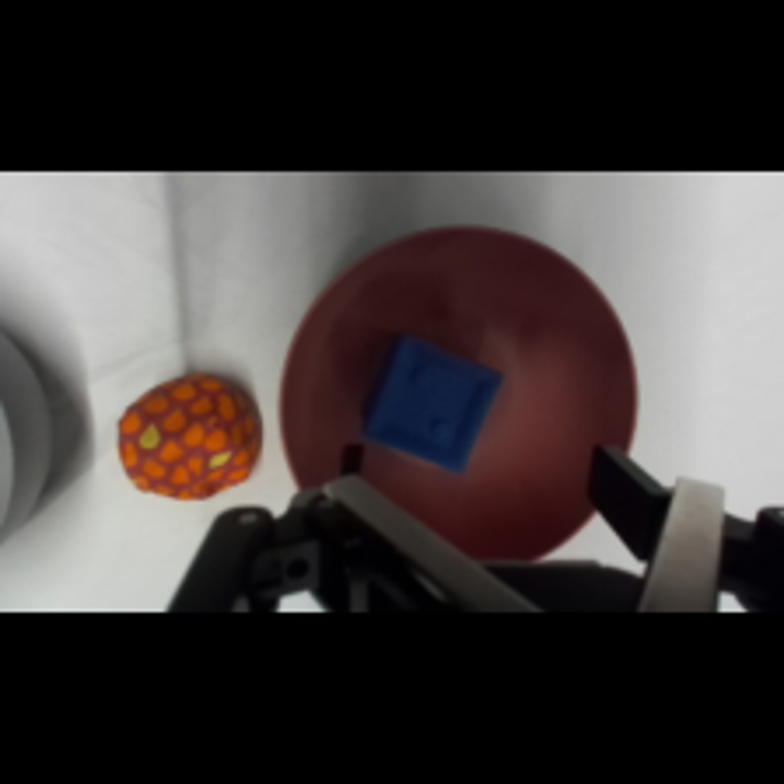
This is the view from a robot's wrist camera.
Prompt: Find a pink bowl and give the pixel. If something is missing from the image, reply "none".
Response: (568, 351)

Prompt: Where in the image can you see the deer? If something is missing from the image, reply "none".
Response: none

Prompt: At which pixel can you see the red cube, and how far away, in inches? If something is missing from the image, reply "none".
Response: none

Prompt: Locate an orange ball and estimate the distance from the camera (inches). If something is missing from the image, reply "none".
Response: (190, 435), 8 in

Prompt: From this photo, how wide is the blue cube at pixel (432, 404)? No need to be exact. If something is missing from the image, reply "none".
Response: 2 in

